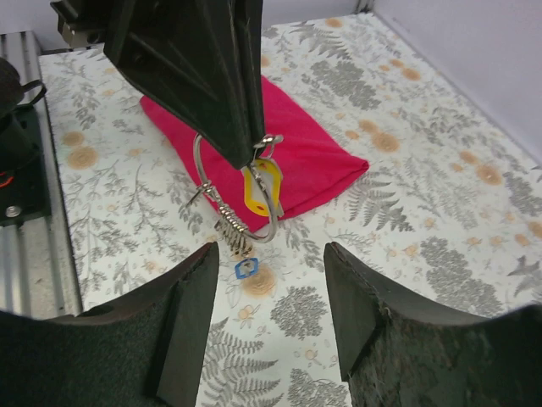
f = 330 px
Query: The distance from the gripper fingertips to the yellow tag at (268, 169) is what?
Result: 5.1 cm
